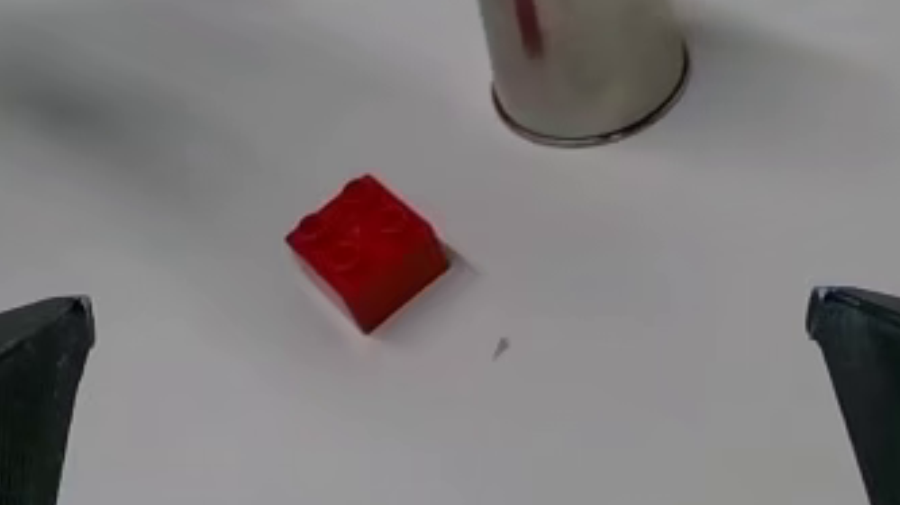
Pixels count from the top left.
What's the block @ (366, 249)'s width? (Unit: centimeters) Roughly is fine.
3
